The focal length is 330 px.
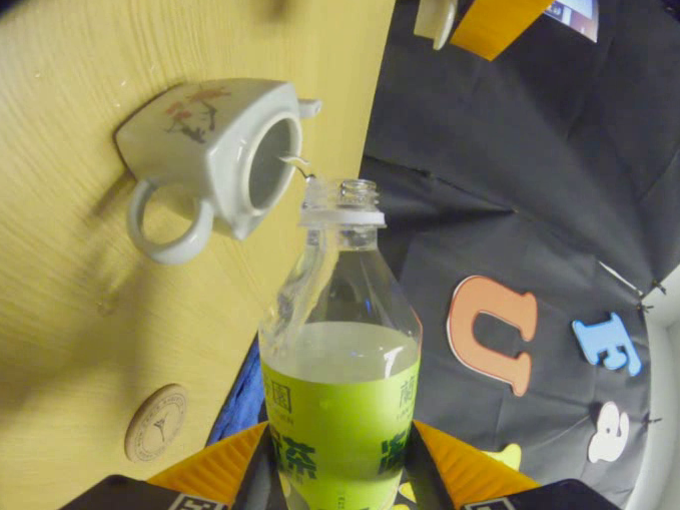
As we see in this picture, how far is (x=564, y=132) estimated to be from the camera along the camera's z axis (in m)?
0.749

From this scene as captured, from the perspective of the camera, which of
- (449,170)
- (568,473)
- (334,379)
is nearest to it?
(334,379)

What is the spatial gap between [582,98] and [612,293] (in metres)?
0.920

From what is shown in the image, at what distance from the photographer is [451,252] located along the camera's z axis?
2.823ft

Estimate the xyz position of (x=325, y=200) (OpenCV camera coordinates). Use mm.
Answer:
(-5, -21, 107)

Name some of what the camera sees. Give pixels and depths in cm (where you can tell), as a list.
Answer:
- water bottle [340,398]
- round wooden coaster [156,423]
- teapot [213,157]: 6.0 cm

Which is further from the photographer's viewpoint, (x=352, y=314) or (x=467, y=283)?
(x=467, y=283)

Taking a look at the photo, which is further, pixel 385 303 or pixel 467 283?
pixel 467 283

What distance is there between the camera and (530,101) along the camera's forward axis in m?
0.755

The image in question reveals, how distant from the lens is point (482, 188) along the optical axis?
0.995 m

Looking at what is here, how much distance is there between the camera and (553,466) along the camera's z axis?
53.6 centimetres

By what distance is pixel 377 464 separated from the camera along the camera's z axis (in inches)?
3.62

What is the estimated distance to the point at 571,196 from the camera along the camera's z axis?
2.751 feet

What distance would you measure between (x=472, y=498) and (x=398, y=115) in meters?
0.950

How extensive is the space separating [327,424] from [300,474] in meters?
0.034

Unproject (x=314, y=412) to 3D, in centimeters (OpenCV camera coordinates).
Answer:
(-0.8, 5.5, 8.9)

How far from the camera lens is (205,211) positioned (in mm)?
70

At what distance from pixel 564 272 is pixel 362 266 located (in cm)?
118.7
